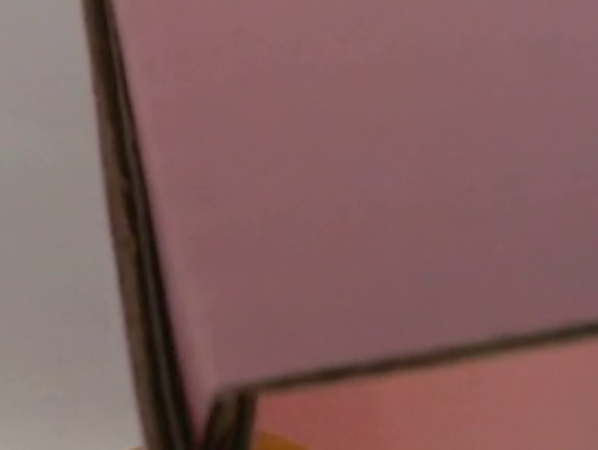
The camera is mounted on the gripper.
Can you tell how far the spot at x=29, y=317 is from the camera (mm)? 257 mm
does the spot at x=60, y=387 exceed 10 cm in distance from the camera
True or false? true
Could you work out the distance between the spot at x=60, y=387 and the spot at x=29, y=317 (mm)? 23 mm
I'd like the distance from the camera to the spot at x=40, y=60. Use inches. 10.6 in
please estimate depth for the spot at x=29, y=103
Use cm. 26.6 cm
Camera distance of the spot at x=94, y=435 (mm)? 264 mm
